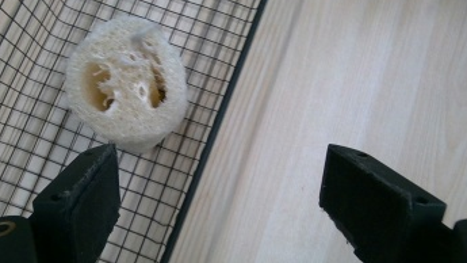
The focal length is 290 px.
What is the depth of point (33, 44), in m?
0.232
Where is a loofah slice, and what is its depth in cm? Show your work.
Position in the image: (126, 83)
Edges: (85, 39), (175, 129)
Size in the image = √((175 - 85)² + (129 - 39)²) = 127 px
True size ≈ 6.2 cm
Distance = focal length × true size / size in the image = 290 × 6.2 / 127 = 14.2 cm
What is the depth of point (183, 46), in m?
0.233
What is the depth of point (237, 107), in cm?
22.7
